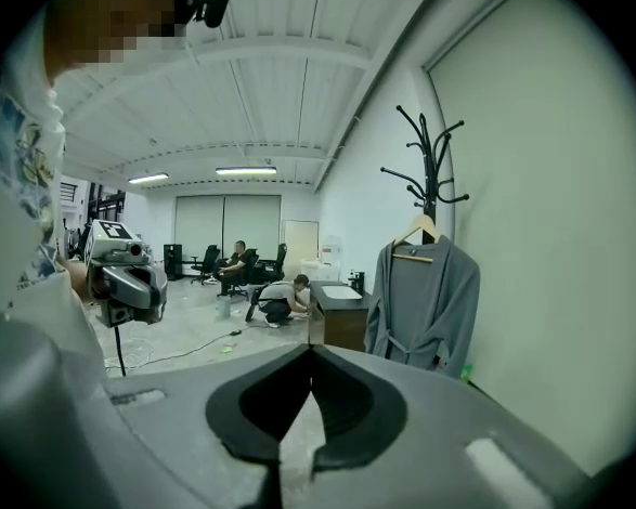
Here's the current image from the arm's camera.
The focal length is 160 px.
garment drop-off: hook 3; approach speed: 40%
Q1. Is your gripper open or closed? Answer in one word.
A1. Closed

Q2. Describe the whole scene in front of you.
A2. You are in a large white room with a beamed ceiling and strip lights, and someone close by on the left is next to a handheld device. Further back, one person sits among black office chairs and another crouches on the floor near a brown desk. On the right, a grey garment hangs from a black stand beside a pale wall.

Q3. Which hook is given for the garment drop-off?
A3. Hook 3

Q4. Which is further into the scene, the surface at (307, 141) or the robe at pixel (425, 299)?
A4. The surface at (307, 141).

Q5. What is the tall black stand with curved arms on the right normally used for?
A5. Hanging coats and other clothes

